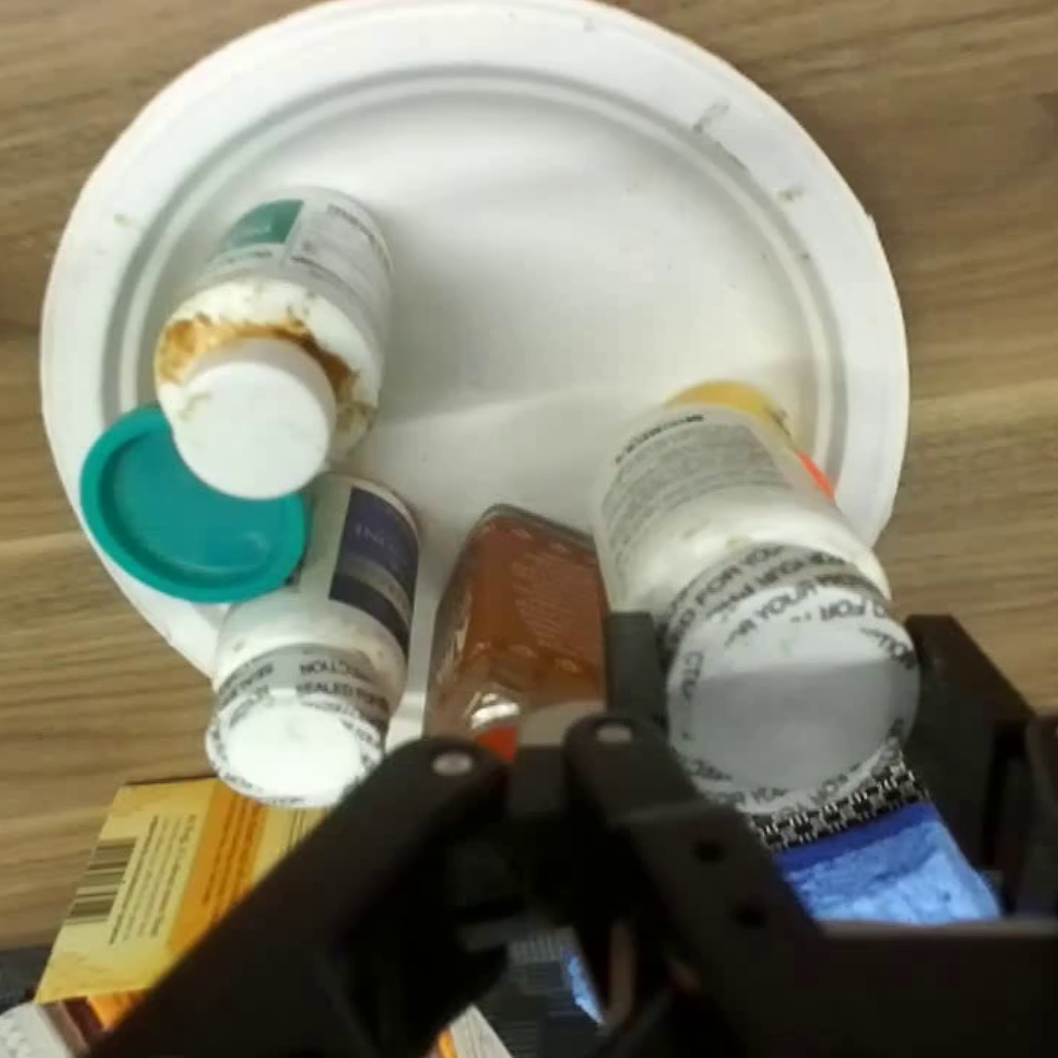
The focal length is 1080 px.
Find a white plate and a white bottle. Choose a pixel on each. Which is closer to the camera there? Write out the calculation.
White plate: pixel (632, 232), depth ≈ 26.8 cm
White bottle: pixel (266, 357), depth ≈ 18.6 cm
Depths: 18.6 < 26.8
Closer to the camera: white bottle
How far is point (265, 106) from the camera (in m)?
0.23
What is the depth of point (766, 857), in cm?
9.6
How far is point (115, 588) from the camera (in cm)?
32.0
